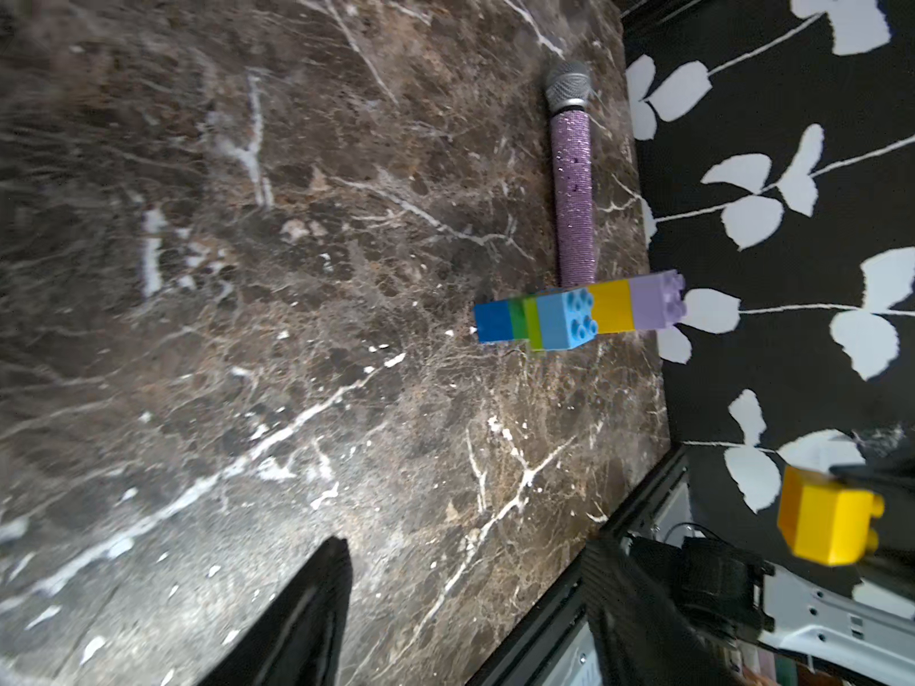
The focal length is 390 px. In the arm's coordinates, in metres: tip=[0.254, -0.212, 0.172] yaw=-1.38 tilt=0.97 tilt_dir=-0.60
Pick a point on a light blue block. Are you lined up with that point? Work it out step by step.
Light blue block: at (576, 315)
Where the gripper would land if lowered straight down: (247, 468)
Offset right in the picture: about 0.139 m
Offset up in the picture: about 0.080 m
Picture right, in the arm's axes = (cos(yaw), sin(yaw)) = (cos(-1.38), sin(-1.38)) = (0.190, -0.982)
Picture up, in the arm's axes = (-sin(yaw), cos(yaw)) = (0.982, 0.190)
Move = offset right * picture right + offset up * picture up = 0.139 * (0.190, -0.982) + 0.080 * (0.982, 0.190) = (0.105, -0.121) m
Goal = tip + move = (0.254, -0.212) + (0.105, -0.121) = (0.359, -0.333) m
Length of the move = sqrt(0.105^2 + (-0.121)^2) = 0.160 m
Lined up (within 0.02 m)? 0.160 >= 0.02, so no
